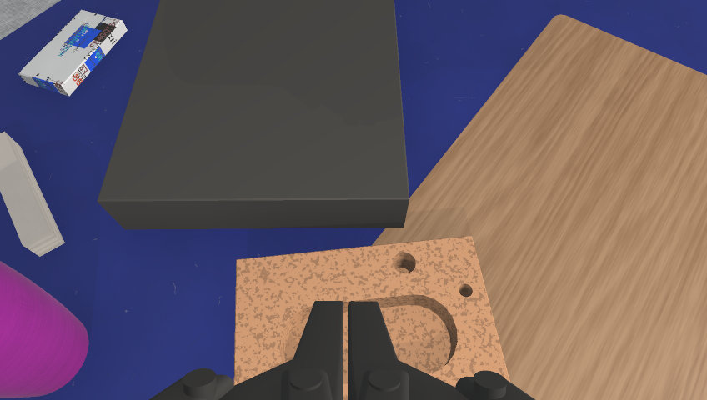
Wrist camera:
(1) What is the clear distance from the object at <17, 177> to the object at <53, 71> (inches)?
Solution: 2.0
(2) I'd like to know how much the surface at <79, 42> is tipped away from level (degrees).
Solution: 0
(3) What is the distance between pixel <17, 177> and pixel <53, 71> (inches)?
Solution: 3.9
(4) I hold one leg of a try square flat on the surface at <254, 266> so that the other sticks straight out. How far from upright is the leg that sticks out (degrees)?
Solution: 0
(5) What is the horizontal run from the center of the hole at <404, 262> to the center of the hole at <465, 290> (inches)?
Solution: 1.4
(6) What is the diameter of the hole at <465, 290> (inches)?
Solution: 0.3
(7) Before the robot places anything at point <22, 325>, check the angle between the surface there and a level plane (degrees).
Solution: 89
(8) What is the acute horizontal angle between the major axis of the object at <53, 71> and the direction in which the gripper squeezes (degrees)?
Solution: 70
